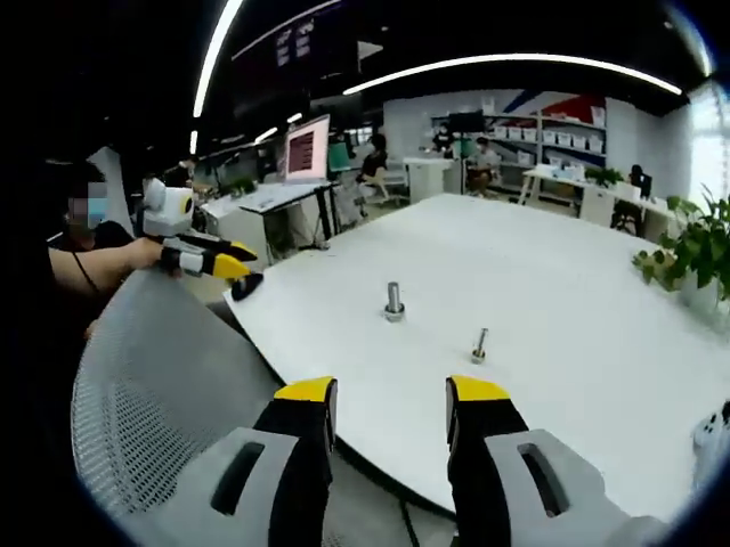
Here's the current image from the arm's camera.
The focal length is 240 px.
I want the one farther from the camera, the spot at pixel <297, 196> or the spot at pixel <529, 382>.
=> spot at pixel <297, 196>
Where along the depth axis is the spot at pixel <561, 285>, counting from the camera in meters? Number only.
=> 0.446
What depth does the camera see the spot at pixel <500, 171> at in meters? Number only.
=> 4.842
